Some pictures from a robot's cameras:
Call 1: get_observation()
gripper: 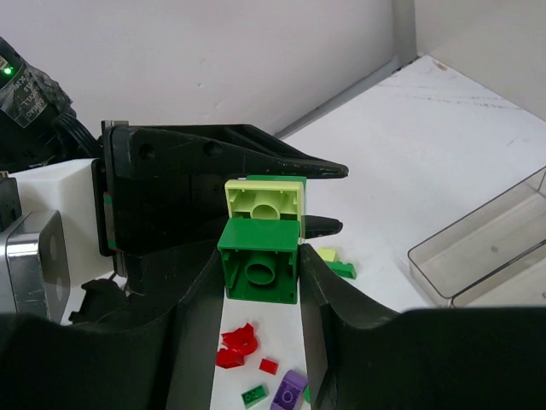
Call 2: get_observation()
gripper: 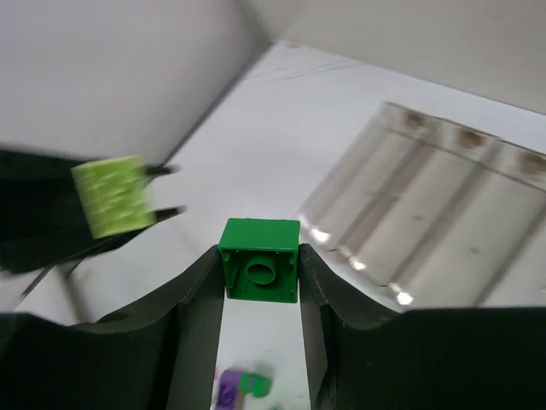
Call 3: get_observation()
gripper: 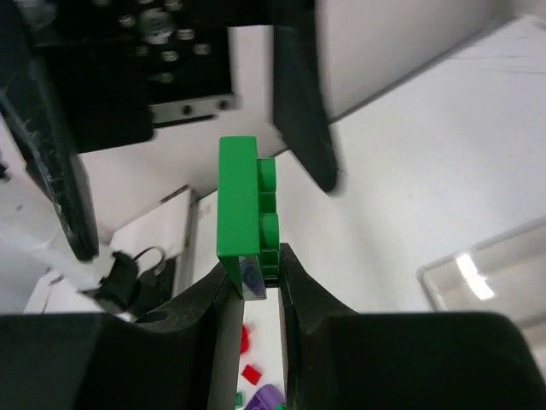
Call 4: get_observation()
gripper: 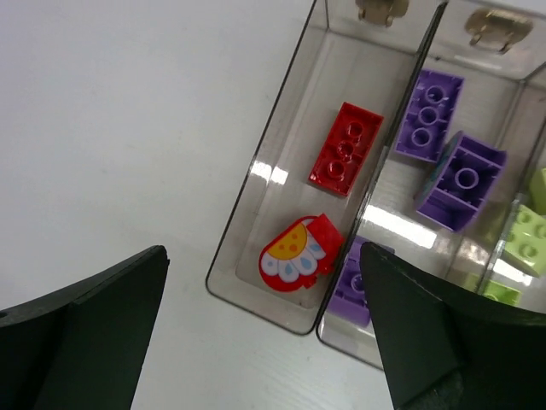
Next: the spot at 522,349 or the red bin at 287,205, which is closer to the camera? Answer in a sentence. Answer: Between the spot at 522,349 and the red bin at 287,205, the one that comes first in depth is the spot at 522,349.
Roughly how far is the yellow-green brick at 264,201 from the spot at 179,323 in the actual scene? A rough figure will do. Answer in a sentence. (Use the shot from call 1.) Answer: The 3D distance between the yellow-green brick at 264,201 and the spot at 179,323 comes to 0.08 m.
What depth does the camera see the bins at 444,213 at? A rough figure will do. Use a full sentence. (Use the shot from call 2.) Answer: The distance from the camera to the bins at 444,213 comes out to 0.44 m.
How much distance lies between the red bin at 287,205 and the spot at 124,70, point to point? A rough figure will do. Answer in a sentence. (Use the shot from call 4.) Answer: As the crow flies, the red bin at 287,205 to the spot at 124,70 is 0.20 m.
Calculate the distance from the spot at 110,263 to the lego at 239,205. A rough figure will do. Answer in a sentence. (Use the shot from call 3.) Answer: Between the spot at 110,263 and the lego at 239,205, the distance is 0.52 m.
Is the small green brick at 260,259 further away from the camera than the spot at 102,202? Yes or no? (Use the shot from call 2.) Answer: No.
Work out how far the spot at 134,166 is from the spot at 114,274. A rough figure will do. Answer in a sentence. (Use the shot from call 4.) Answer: A string stretched from the spot at 134,166 to the spot at 114,274 would measure 0.22 m.
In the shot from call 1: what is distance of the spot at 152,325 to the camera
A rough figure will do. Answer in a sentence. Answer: The distance between the lens and the spot at 152,325 is 0.06 m.
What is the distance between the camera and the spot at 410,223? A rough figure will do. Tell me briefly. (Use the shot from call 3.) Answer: The spot at 410,223 is at a depth of 0.44 m.
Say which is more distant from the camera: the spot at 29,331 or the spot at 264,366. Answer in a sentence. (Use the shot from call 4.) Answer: Comparing how far the spot at 29,331 and the spot at 264,366 are from the camera, the farther is the spot at 264,366.
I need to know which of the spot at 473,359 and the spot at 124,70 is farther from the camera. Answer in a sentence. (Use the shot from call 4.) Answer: Seen from the camera, of the spot at 473,359 and the spot at 124,70 the further one is the spot at 124,70.
